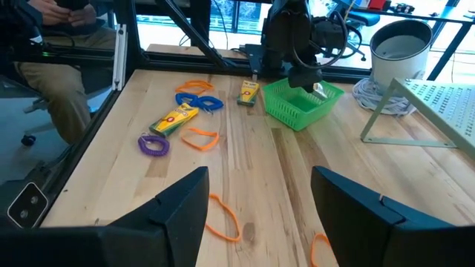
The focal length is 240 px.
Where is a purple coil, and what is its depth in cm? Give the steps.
Position in the image: (145, 139)
Opposite edges: (139, 145), (169, 145)
Size in the image = 169 - 139 = 30 px
Physical size: about 4.9 cm
Distance = focal length * physical size / size in the image = 240 * 4.9 / 30 = 39.2 cm
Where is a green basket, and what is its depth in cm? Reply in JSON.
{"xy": [291, 108], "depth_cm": 45.6}
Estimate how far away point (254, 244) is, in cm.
29.3
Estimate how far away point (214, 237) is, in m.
0.294
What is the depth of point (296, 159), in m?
0.419
